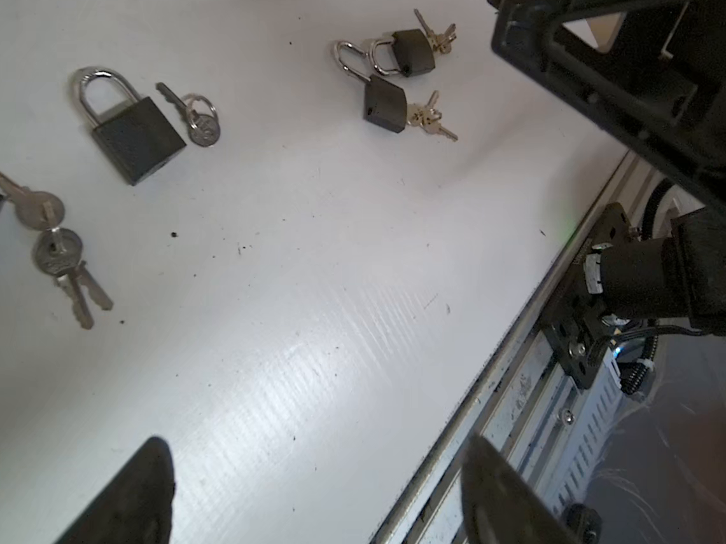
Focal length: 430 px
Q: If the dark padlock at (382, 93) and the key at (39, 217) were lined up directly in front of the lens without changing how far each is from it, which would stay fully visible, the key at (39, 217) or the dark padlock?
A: the key
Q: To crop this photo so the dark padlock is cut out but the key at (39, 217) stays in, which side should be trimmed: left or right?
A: right
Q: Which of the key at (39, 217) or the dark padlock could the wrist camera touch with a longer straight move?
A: the dark padlock
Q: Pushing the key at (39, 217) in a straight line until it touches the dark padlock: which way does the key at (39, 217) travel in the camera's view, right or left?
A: right
